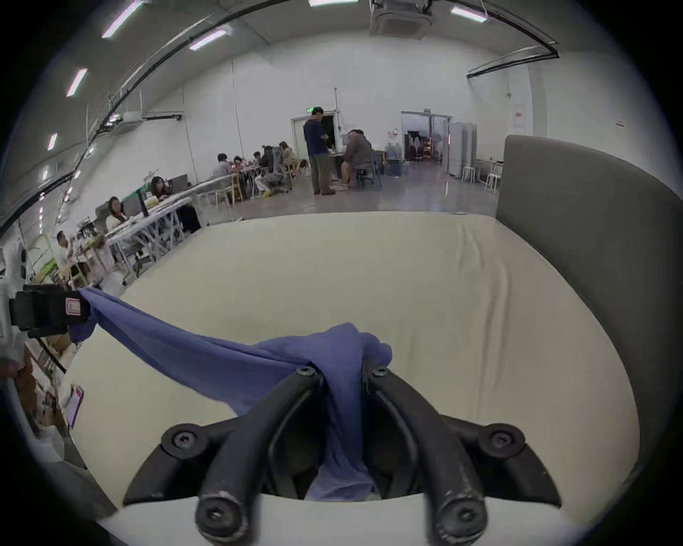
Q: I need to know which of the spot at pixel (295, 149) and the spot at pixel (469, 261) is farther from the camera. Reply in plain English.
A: The spot at pixel (295, 149) is further.
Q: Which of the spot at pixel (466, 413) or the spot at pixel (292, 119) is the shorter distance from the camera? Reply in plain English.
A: The spot at pixel (466, 413), it seems.
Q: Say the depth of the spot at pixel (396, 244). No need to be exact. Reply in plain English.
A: The spot at pixel (396, 244) sits about 0.74 m away.
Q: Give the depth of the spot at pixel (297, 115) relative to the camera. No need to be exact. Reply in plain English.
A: The camera is 5.11 m from the spot at pixel (297, 115).
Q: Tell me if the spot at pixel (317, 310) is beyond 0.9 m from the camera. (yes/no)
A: no
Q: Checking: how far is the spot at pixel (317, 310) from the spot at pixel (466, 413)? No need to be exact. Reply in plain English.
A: Close to 0.39 m.
